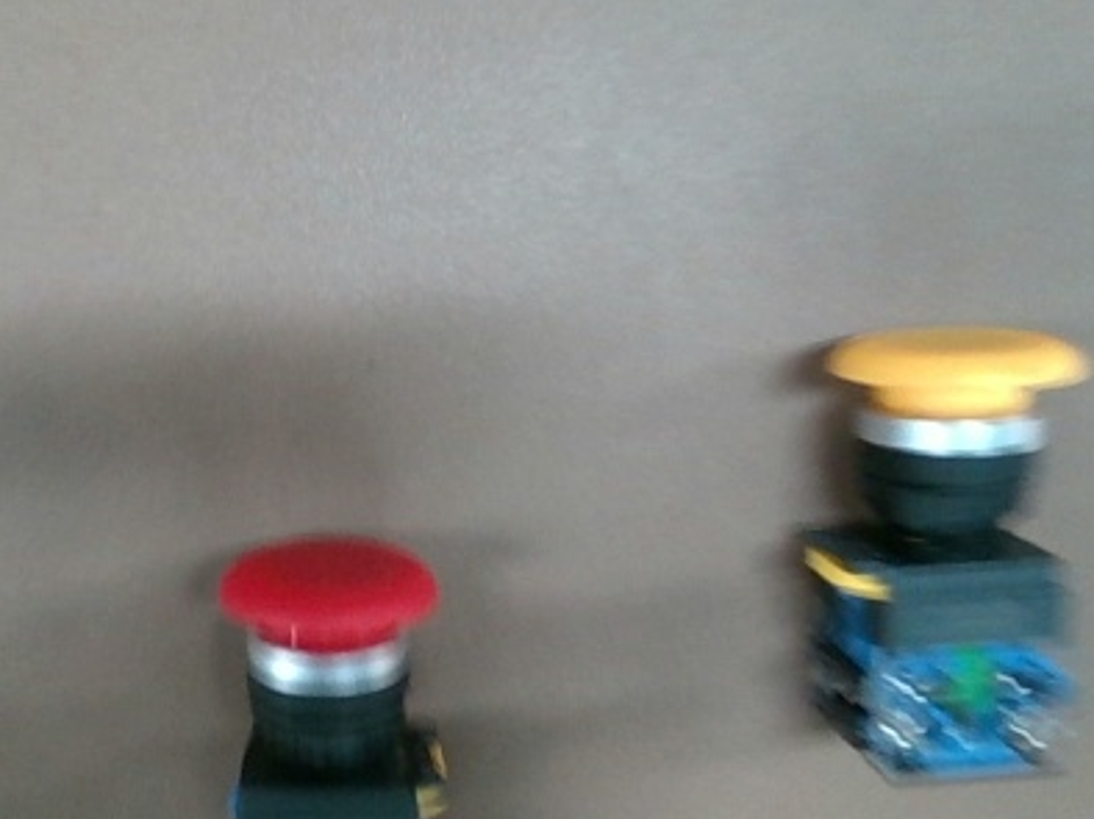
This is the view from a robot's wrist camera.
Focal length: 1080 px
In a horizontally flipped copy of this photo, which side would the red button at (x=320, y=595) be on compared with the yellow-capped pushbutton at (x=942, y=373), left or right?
right
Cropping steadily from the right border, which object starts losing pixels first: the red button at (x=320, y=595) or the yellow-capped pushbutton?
the yellow-capped pushbutton
